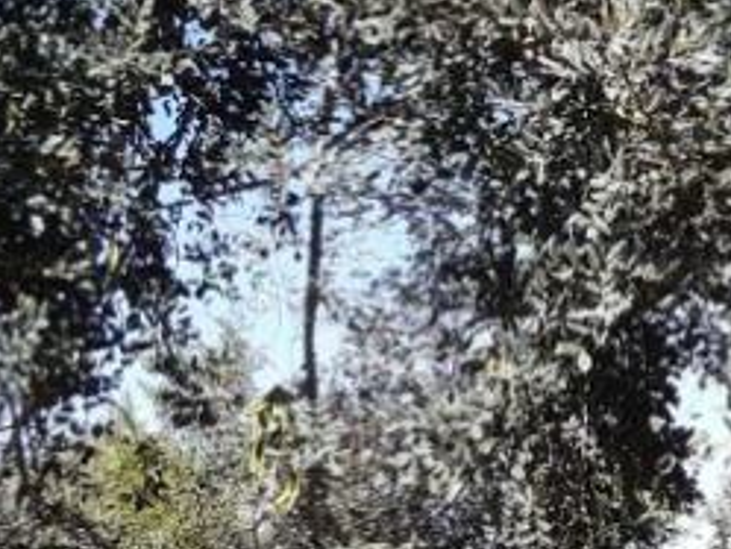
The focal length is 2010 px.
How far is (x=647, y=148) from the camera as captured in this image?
517 centimetres

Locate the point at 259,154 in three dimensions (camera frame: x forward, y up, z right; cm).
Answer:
(616, 36, -30)

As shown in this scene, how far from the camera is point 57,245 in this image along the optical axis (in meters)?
6.24

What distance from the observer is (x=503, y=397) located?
563 centimetres

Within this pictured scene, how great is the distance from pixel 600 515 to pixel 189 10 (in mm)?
2075

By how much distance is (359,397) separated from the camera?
268 inches

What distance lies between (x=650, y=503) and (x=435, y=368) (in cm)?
94

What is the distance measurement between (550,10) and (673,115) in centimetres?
46

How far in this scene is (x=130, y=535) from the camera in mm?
11284

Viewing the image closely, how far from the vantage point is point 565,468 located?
6130 mm

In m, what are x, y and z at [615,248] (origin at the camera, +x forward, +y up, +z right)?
(5.15, 0.07, 0.64)

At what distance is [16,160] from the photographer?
238 inches

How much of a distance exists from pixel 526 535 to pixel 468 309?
4.02 ft

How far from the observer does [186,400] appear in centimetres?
668

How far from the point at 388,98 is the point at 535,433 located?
1.09 meters

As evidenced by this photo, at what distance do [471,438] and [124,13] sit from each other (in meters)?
1.73

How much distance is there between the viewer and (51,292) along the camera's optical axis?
6294mm

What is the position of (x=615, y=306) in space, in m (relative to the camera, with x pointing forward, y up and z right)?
(5.12, -0.08, 0.63)
